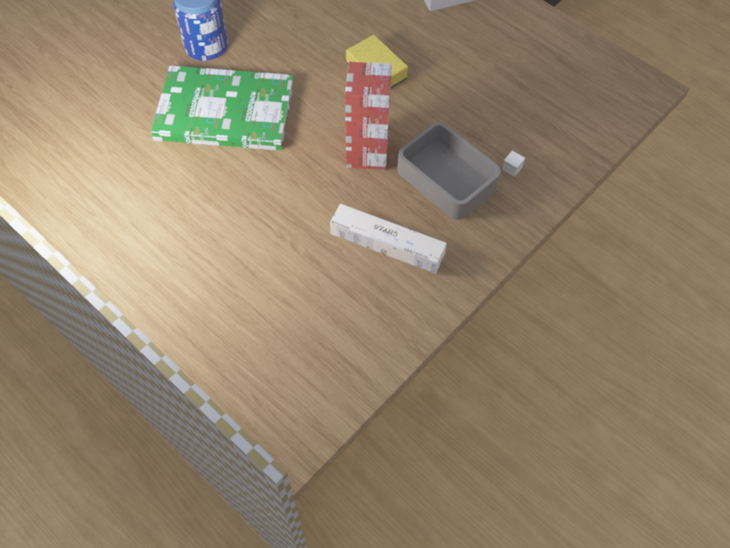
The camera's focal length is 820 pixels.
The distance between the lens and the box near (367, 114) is 1.37 metres.
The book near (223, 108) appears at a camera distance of 1.54 metres.
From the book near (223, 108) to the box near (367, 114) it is 0.32 metres.
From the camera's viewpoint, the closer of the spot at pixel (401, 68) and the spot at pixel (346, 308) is the spot at pixel (346, 308).
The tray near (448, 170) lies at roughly 1.50 metres from the camera.
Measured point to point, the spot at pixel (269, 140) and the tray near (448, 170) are 0.33 metres apart.
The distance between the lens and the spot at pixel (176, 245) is 1.42 metres.
